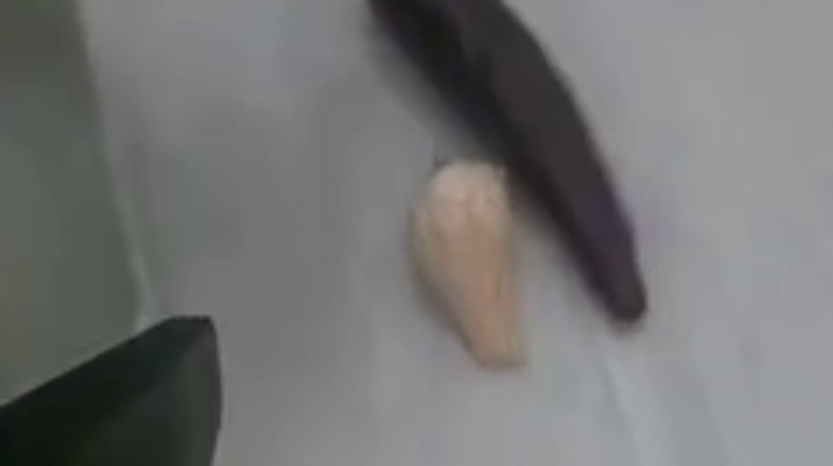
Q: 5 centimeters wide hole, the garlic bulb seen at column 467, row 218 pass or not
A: yes
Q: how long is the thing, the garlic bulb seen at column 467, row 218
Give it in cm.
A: 6.2 centimeters
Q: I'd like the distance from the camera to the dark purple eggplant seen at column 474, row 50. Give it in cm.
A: 39.1 centimeters
